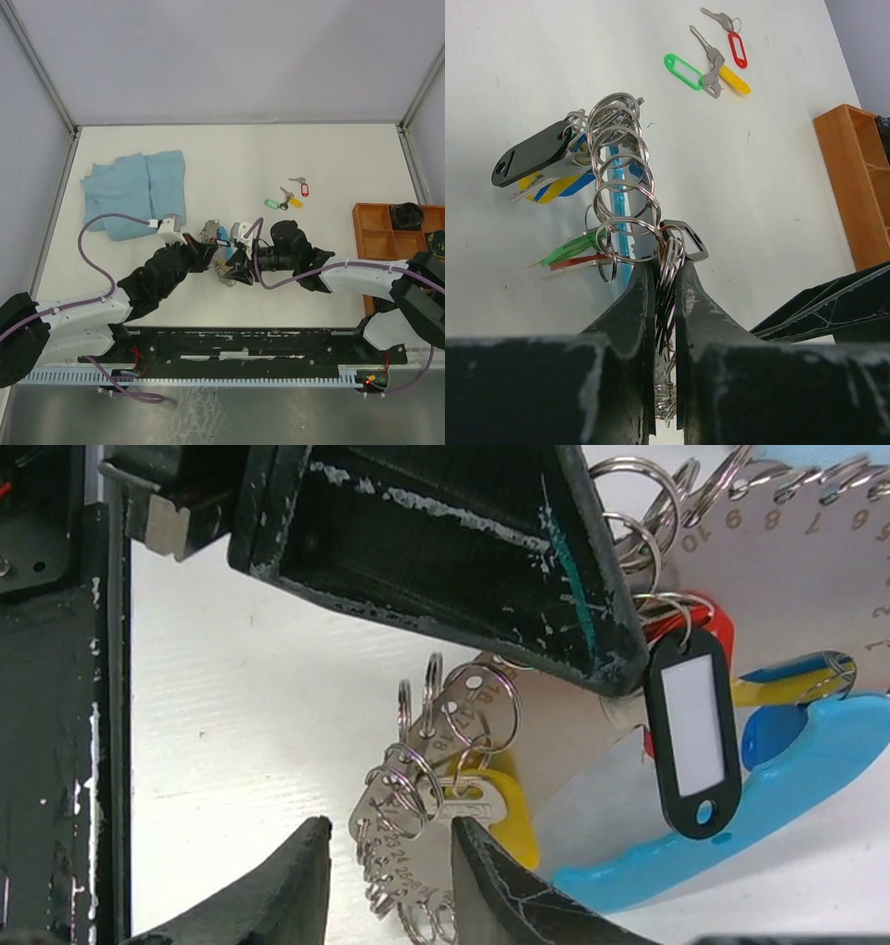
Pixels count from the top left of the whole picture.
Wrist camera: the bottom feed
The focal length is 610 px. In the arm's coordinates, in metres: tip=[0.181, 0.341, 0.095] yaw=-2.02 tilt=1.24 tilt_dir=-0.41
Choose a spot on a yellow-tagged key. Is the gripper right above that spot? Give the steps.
Yellow-tagged key: at (498, 810)
Going straight down, the gripper lands at: (401, 848)
Error right in the picture: about 0.028 m
Error up in the picture: about 0.007 m
Picture right, in the arm's axes = (cos(yaw), sin(yaw)) = (cos(-2.02), sin(-2.02)) = (-0.434, -0.901)
Picture up, in the arm's axes = (-sin(yaw), cos(yaw)) = (0.901, -0.434)
Move = error right * picture right + error up * picture up = 0.028 * (-0.434, -0.901) + 0.007 * (0.901, -0.434) = (-0.006, -0.028) m
Target = tip + move = (0.181, 0.341) + (-0.006, -0.028) = (0.175, 0.313) m
Length of the move = sqrt((-0.006)^2 + (-0.028)^2) = 0.029 m
Lined up (within 0.02 m)? 0.029 >= 0.02, so no
